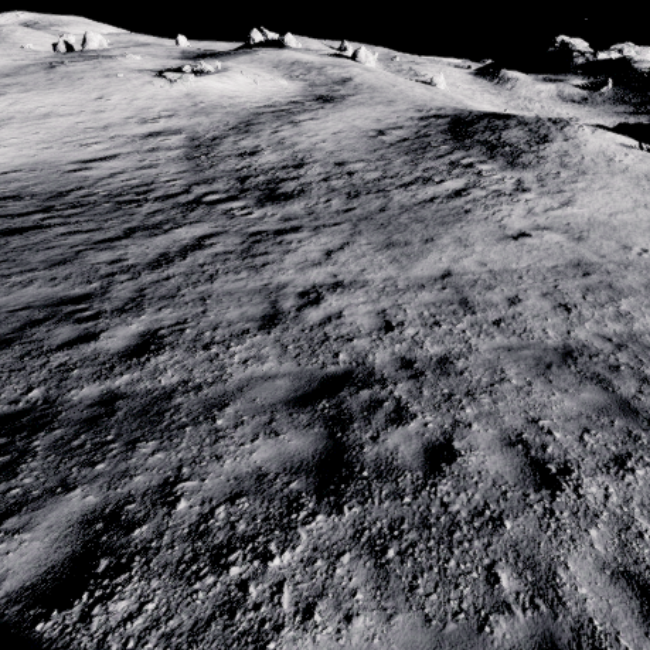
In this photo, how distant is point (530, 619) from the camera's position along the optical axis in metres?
3.16

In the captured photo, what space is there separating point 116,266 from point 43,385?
199 inches

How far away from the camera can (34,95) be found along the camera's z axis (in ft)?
104

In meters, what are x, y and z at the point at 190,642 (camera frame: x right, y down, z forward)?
(-0.82, 1.95, 3.05)

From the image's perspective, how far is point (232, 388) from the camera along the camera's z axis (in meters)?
6.30

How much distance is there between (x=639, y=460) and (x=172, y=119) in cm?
3283

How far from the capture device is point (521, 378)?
21.7ft

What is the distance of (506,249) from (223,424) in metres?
10.2

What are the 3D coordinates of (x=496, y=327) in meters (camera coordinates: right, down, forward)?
(3.27, 0.04, 8.40)

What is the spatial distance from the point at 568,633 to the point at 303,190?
17.6 metres

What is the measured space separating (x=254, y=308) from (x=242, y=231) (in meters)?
5.62

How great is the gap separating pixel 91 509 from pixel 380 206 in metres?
14.6

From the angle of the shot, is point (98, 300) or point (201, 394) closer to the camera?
point (201, 394)

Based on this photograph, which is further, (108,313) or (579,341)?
(108,313)

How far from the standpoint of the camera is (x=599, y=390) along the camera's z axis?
6319mm

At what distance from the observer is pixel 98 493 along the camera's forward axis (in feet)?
14.0

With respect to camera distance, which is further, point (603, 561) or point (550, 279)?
point (550, 279)

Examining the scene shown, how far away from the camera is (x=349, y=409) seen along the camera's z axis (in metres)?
5.78

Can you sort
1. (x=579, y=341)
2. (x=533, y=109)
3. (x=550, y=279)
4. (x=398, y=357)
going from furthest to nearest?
(x=533, y=109), (x=550, y=279), (x=579, y=341), (x=398, y=357)

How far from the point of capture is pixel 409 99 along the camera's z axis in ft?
140

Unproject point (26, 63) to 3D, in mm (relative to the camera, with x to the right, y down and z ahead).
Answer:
(-25493, -22595, 39601)

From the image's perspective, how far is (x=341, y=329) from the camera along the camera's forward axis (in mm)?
8107

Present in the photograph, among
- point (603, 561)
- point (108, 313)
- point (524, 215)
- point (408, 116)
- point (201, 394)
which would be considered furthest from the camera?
point (408, 116)
